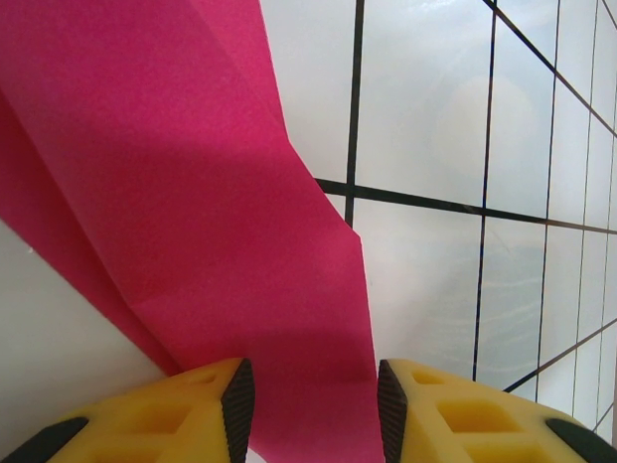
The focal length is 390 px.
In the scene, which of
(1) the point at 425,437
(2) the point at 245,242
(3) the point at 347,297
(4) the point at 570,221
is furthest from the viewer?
(4) the point at 570,221

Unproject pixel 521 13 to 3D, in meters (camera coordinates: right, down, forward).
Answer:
(0.117, -0.120, 0.215)

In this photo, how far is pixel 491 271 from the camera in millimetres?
201

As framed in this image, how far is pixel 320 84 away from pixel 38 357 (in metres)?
0.094

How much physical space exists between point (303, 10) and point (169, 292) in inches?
3.27

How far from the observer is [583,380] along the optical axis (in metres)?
0.352

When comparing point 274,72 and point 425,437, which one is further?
point 274,72

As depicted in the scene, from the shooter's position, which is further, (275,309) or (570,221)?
(570,221)

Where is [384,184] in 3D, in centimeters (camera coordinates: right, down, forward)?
(2.6, -1.6, 13.6)

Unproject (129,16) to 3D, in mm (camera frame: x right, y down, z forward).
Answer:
(-34, -40, 73)

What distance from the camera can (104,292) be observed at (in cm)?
7.6

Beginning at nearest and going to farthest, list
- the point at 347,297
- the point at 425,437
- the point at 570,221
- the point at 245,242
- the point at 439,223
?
the point at 425,437 → the point at 245,242 → the point at 347,297 → the point at 439,223 → the point at 570,221

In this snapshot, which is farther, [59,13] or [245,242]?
[245,242]

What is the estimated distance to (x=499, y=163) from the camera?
0.202 metres

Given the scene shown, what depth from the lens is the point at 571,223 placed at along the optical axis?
30.4 cm

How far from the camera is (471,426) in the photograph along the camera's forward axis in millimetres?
70

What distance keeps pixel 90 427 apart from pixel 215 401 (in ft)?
0.063

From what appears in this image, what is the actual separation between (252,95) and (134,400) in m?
0.065

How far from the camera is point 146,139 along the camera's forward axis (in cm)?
7.6

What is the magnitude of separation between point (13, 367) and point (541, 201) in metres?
0.277

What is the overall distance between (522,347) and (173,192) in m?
0.238

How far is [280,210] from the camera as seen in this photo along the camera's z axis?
91 mm

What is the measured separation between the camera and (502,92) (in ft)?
0.661
